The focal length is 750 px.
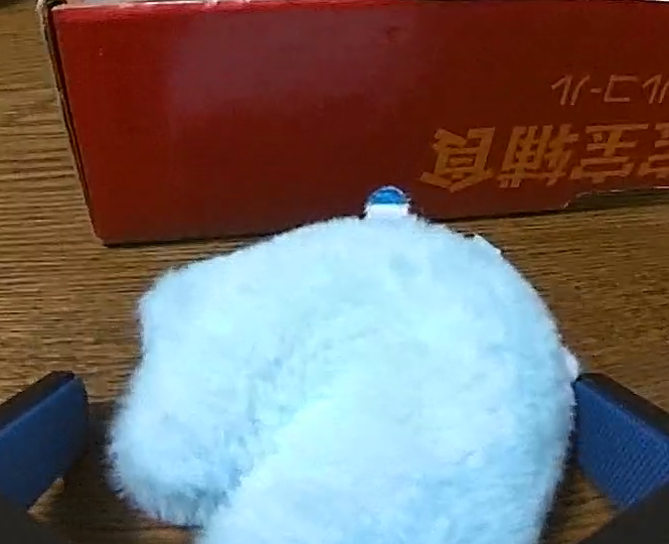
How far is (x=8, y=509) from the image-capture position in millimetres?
78

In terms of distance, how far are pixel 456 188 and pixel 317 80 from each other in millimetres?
52

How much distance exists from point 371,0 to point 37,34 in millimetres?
186

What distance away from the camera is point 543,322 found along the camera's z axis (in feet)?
0.444

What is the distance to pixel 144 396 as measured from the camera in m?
0.131

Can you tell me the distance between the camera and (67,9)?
14.4cm

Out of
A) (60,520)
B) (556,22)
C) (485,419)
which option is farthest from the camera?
(556,22)

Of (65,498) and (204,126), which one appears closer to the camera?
(65,498)

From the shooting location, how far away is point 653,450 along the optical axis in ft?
0.353

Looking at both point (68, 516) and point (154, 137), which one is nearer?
point (68, 516)

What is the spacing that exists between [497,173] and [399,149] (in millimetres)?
29

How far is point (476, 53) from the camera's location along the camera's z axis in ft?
0.539

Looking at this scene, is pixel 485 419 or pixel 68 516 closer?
pixel 485 419

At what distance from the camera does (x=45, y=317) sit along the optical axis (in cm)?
17.6

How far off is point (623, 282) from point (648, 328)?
1.7cm

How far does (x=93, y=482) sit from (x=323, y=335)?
60 millimetres

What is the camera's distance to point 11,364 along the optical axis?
6.51 inches

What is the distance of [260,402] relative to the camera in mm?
126

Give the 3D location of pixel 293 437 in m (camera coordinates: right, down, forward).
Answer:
(-0.007, 0.027, 0.122)

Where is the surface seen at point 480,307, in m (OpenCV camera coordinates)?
(0.026, 0.006, 0.131)

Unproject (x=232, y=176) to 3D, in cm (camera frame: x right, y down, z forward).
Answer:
(-2.5, -2.3, 18.2)

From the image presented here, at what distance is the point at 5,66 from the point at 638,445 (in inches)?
9.95

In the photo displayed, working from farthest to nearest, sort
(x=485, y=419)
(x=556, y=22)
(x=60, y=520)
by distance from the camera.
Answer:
(x=556, y=22) > (x=60, y=520) > (x=485, y=419)
